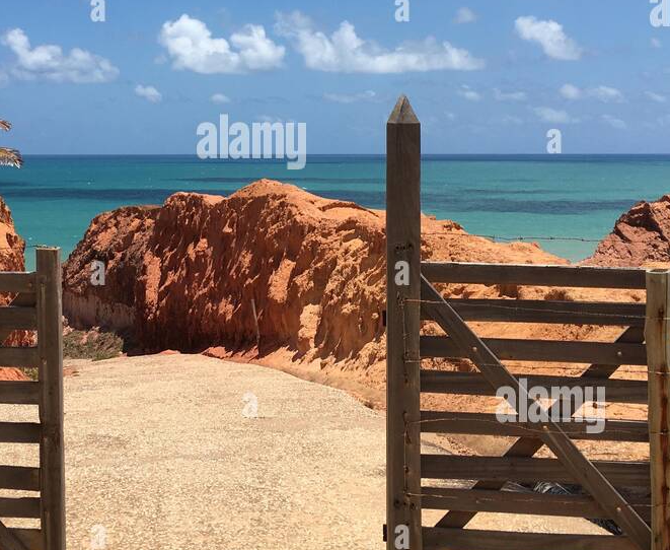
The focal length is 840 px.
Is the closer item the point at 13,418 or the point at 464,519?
the point at 464,519

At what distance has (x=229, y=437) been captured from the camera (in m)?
12.6

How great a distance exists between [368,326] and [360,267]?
171 cm

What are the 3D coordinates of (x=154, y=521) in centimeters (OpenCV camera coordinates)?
(-185, 249, 872)

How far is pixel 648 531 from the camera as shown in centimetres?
580

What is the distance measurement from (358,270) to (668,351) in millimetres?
14519

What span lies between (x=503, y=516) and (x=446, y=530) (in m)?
3.73

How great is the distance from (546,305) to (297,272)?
1688 centimetres

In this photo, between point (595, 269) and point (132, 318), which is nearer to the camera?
point (595, 269)

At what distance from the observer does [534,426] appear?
5.66 meters

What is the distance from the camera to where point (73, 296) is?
3558cm

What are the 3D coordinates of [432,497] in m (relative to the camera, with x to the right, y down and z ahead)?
(0.62, 1.45, 5.80)

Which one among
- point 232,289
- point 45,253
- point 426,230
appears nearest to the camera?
point 45,253

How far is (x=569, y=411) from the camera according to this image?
5802 millimetres

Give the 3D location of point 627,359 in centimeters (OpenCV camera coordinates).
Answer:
(185, 52, 567)

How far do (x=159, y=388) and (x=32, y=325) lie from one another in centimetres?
1133

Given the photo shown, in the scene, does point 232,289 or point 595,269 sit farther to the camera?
point 232,289

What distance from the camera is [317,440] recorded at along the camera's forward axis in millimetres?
12494

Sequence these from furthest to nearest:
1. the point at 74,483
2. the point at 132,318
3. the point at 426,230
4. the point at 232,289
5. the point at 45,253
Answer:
1. the point at 132,318
2. the point at 232,289
3. the point at 426,230
4. the point at 74,483
5. the point at 45,253

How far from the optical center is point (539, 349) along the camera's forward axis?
18.7ft

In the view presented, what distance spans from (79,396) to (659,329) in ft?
40.9

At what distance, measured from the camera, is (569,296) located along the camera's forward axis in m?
17.2

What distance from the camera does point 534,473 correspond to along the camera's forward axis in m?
5.79
